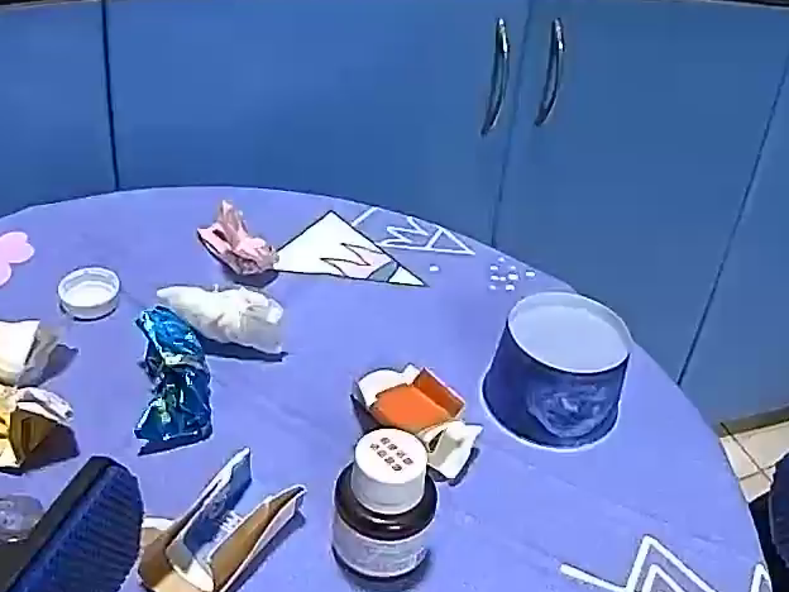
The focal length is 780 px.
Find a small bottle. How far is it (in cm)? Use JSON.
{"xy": [381, 491], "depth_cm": 29.9}
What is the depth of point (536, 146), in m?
0.785
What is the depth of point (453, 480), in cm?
38.7
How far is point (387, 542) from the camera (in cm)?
30.8
